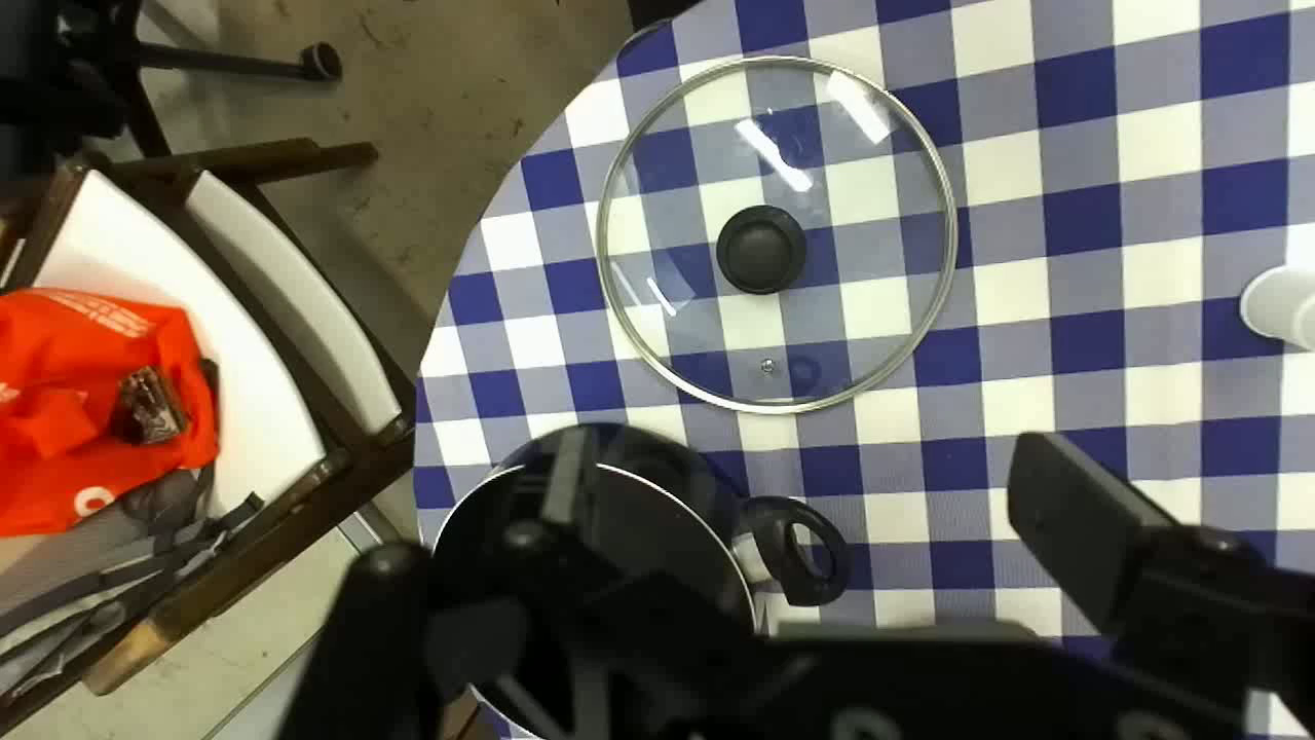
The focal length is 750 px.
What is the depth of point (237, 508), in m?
0.96
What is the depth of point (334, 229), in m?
1.48
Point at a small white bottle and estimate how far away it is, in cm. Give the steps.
Pixel: (1280, 306)
Endpoints: (1276, 267), (1276, 338)
Size in pixels = 338 - 267 = 71 px
True size ≈ 4.4 cm
Depth = focal length * true size / size in pixels = 750 * 4.4 / 71 = 46.5 cm
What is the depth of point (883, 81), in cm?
49.3
